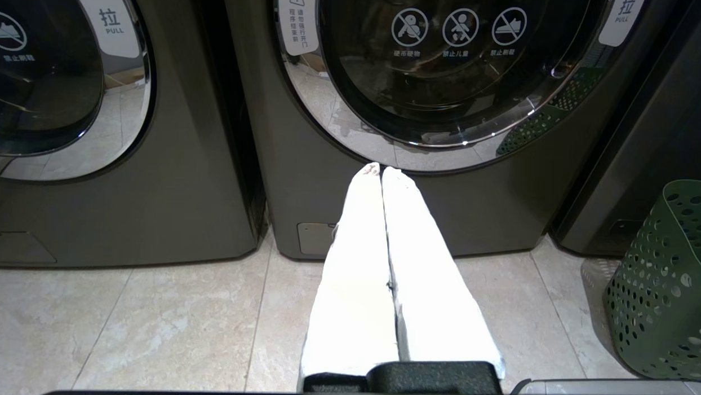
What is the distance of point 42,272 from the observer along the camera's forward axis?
2.928 ft

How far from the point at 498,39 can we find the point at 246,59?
0.39m

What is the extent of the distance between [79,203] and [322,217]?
49.0 centimetres

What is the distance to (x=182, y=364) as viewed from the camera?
2.442ft

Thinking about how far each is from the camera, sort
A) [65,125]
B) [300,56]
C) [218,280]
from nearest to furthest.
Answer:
[300,56]
[65,125]
[218,280]

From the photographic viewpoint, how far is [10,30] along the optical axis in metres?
0.53

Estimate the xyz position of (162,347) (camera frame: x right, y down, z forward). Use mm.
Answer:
(-394, 313, 766)

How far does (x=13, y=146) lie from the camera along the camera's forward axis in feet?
2.11

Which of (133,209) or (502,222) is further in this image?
(502,222)

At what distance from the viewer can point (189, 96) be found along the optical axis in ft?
2.02

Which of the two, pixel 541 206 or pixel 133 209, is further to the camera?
pixel 541 206

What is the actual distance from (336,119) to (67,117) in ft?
1.49

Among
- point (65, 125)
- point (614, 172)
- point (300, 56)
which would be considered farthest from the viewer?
point (614, 172)

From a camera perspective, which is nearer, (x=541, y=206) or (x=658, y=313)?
(x=658, y=313)

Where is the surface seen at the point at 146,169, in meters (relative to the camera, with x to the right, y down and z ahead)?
(-0.386, -0.054, 0.697)

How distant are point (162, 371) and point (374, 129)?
2.076 ft

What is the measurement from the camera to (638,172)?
74.7cm

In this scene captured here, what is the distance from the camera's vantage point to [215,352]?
760mm

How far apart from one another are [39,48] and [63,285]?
1.913ft

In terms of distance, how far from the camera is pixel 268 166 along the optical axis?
0.72 m

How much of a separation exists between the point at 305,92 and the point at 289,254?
44.0 centimetres

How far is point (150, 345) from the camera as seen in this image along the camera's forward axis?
2.526ft

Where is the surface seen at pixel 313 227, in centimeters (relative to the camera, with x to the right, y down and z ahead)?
(-8.3, 6.6, 83.0)
